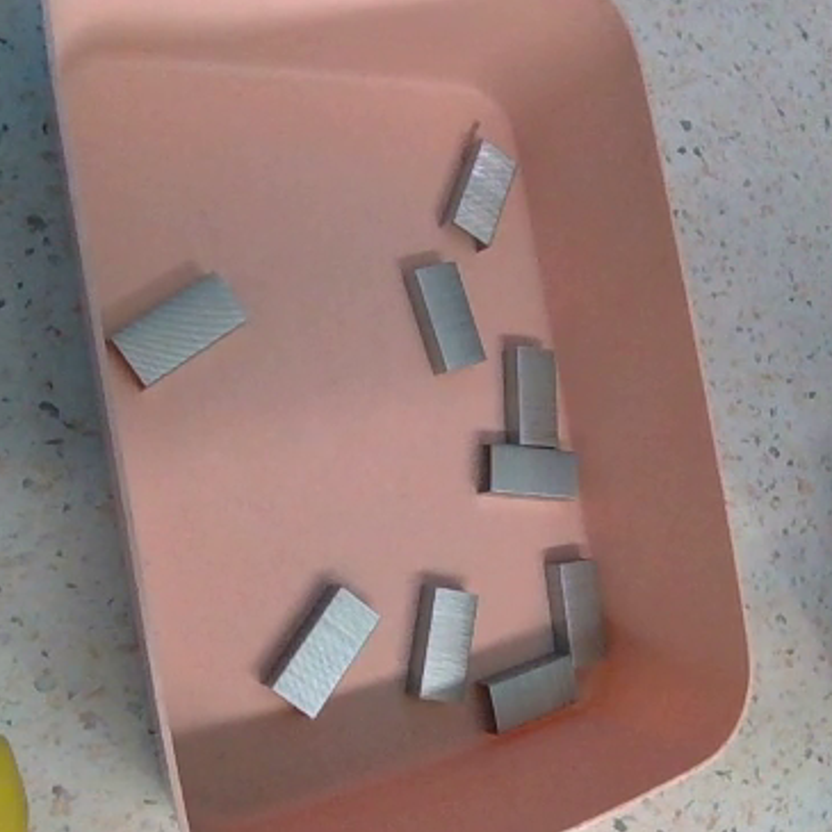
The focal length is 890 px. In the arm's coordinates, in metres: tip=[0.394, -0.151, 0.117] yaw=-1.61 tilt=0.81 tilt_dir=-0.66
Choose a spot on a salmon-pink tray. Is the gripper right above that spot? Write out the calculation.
Salmon-pink tray: pixel (274, 147)
Going straight down, the gripper lands at: (187, 701)
Offset right in the image ≈ 0.013 m
Offset up in the image ≈ 0.123 m
Image right, in the arm's axes = (cos(yaw), sin(yaw)) = (cos(-1.61), sin(-1.61)) = (-0.039, -0.999)
Image up, in the arm's axes = (-sin(yaw), cos(yaw)) = (0.999, -0.039)
Move = offset right × image right + offset up × image up = 0.013 × (-0.039, -0.999) + 0.123 × (0.999, -0.039) = (0.122, -0.018) m
New position = tip + move = (0.394, -0.151) + (0.122, -0.018) = (0.516, -0.169) m
Distance to move = √(0.122² + (-0.018)²) = 0.123 m
Lined up (within 0.02 m)? 0.123 ≥ 0.02, so no
